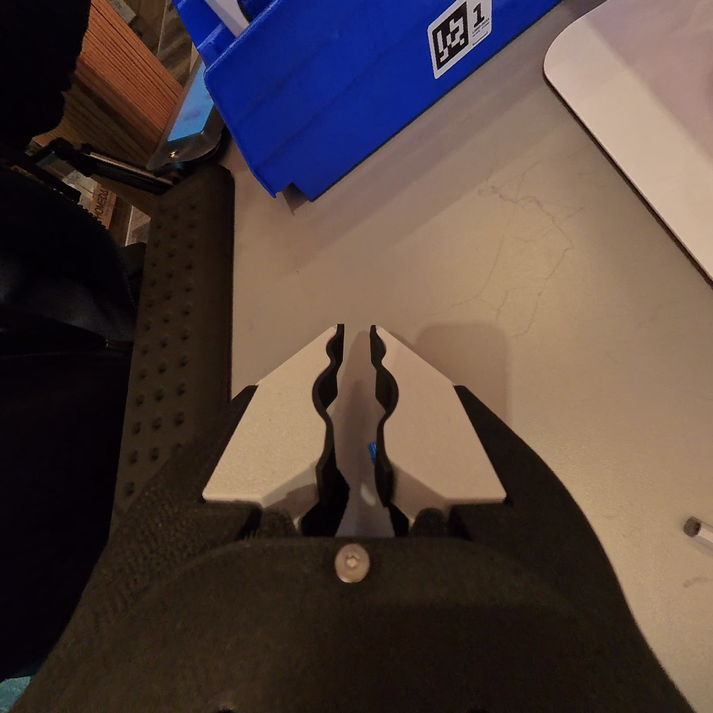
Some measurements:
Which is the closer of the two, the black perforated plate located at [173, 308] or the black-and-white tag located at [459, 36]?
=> The black-and-white tag.
